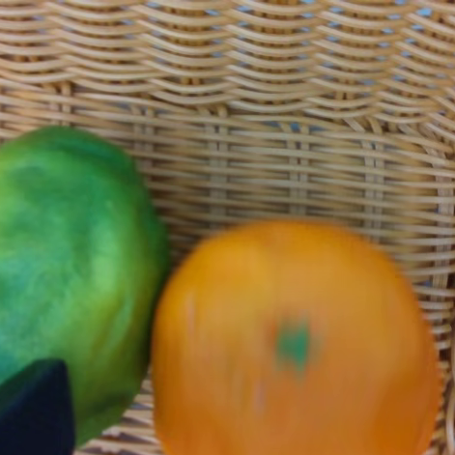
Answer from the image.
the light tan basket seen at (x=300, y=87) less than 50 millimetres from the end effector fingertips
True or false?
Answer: False
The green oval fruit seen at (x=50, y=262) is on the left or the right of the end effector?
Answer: left
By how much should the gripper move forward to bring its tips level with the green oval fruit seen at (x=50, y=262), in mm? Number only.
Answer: 15
